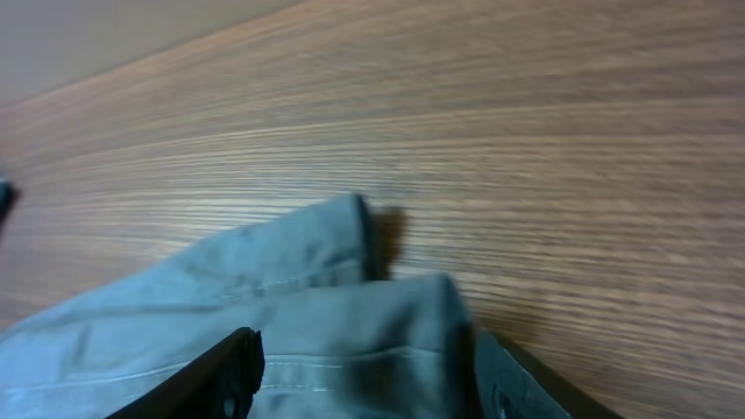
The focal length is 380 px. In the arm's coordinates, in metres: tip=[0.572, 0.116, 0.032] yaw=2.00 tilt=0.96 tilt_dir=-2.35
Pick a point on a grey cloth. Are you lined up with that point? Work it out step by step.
Grey cloth: at (361, 333)
Spot straight below the gripper: (419, 357)
Error right in the picture ≈ -0.021 m
Error up in the picture ≈ 0.009 m
Picture right, in the arm's axes = (cos(yaw), sin(yaw)) = (cos(2.00), sin(2.00)) = (-0.416, 0.909)
Picture up, in the arm's axes = (-sin(yaw), cos(yaw)) = (-0.909, -0.416)
Move = error right * picture right + error up * picture up = -0.021 * (-0.416, 0.909) + 0.009 * (-0.909, -0.416) = (0.001, -0.023) m
Target = tip + move = (0.572, 0.116) + (0.001, -0.023) = (0.573, 0.093) m
Distance to move = sqrt(0.001^2 + (-0.023)^2) = 0.023 m
Lined up (within 0.02 m)? 0.023 >= 0.02, so no
